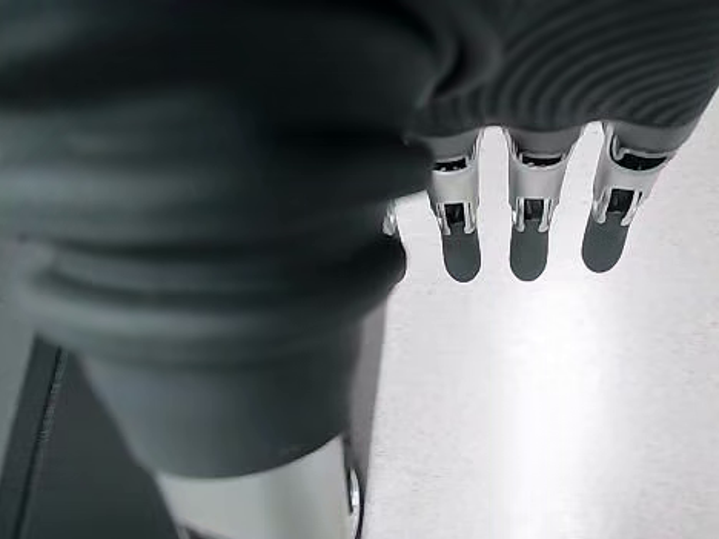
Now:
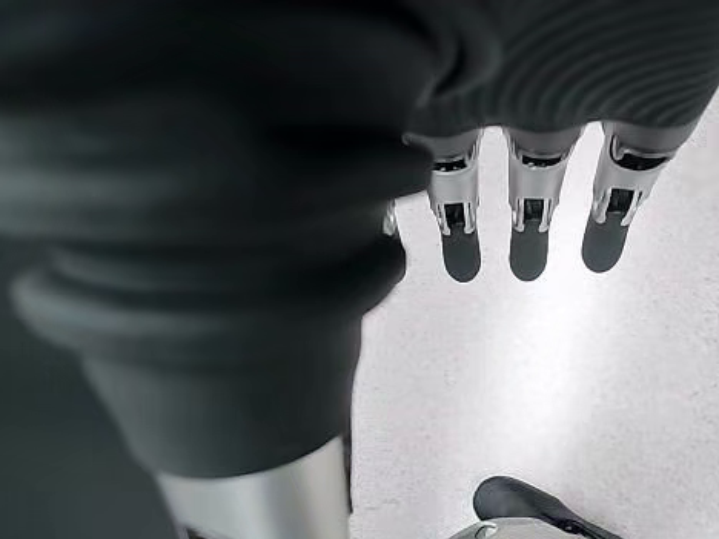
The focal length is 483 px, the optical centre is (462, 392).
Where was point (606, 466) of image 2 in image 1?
[666, 512]
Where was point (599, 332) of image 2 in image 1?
[628, 387]
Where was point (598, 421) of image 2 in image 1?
[648, 471]
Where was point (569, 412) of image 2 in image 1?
[618, 467]
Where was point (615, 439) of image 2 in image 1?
[669, 485]
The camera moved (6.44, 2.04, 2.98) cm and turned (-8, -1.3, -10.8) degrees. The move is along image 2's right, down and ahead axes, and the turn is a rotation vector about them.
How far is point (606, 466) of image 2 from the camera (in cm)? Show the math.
Match in image 1: (666, 512)
Lens distortion: small
Corrected for the turn = (666, 512) rotated by (8, 1.3, 10.8) degrees = (653, 480)
Parallax in x = 653 - 606 = 47 px
Pixels from centre = 653 - 462 = 191 px
Depth = (focal length * move right - pixels from centre * move ahead) / parallax = (483 * 6.44 - 191 * 2.98) / 47 = (3110.52 - 569.18) / 47 = 2541.34 / 47 = 54.1 cm
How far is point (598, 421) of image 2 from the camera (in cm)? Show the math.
Match in image 1: (648, 471)
Lens distortion: small
Corrected for the turn = (648, 471) rotated by (8, 1.3, 10.8) degrees = (645, 438)
Parallax in x = 645 - 598 = 47 px
Pixels from centre = 645 - 462 = 183 px
Depth = (focal length * move right - pixels from centre * move ahead) / parallax = (483 * 6.44 - 183 * 2.98) / 47 = (3110.52 - 545.34) / 47 = 2565.18 / 47 = 54.6 cm
